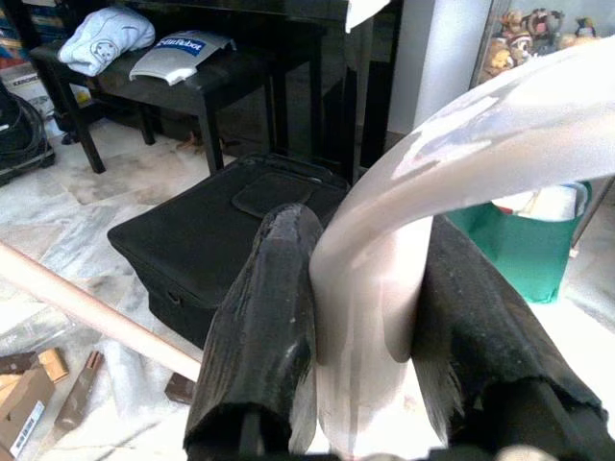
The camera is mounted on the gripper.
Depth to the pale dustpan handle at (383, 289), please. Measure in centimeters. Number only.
6.3
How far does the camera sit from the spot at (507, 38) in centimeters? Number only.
96.4
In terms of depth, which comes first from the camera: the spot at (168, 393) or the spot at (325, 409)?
spot at (325, 409)
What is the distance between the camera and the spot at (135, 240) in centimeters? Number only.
81.4
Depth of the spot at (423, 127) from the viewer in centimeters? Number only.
6.4
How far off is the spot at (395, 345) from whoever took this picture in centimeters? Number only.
7.2
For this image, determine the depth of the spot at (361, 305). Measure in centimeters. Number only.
6.5
